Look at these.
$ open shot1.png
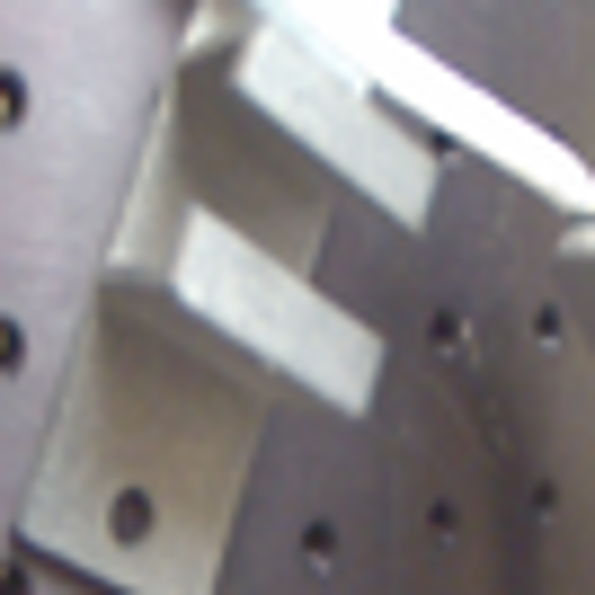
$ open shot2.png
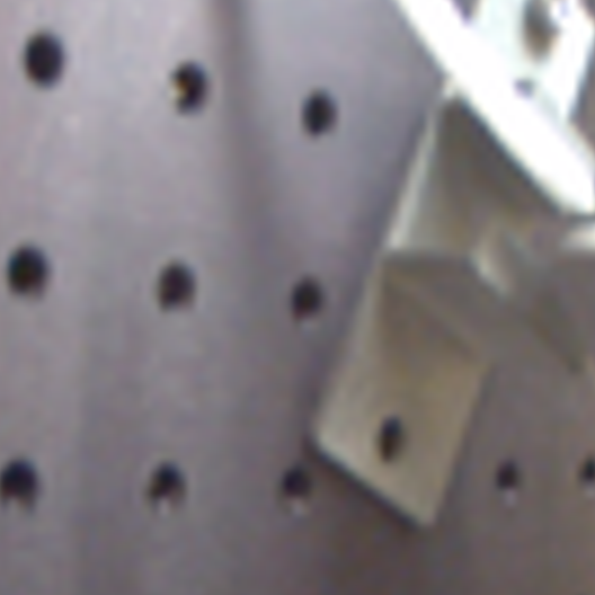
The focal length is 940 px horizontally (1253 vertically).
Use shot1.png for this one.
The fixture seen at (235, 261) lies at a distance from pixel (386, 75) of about three centimetres.
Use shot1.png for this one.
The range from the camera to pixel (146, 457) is thirteen centimetres.
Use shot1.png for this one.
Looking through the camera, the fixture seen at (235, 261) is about eleven centimetres away.
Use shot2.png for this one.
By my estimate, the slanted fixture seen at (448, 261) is fifteen centimetres from the camera.
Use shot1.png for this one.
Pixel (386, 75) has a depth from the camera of thirteen centimetres.
